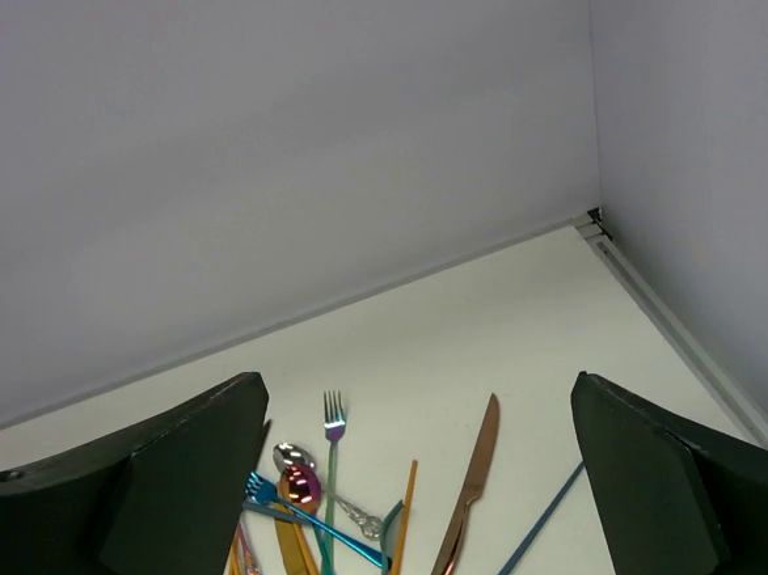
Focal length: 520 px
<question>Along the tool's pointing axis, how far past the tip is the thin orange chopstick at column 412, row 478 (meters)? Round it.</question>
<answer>0.13 m</answer>
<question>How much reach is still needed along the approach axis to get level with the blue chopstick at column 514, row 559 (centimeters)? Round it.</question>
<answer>4 cm</answer>
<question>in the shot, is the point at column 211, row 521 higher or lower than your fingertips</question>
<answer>Lower</answer>
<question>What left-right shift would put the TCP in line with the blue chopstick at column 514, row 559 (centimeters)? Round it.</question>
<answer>Right: 8 cm</answer>
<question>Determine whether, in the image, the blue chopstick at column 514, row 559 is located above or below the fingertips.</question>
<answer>Below</answer>
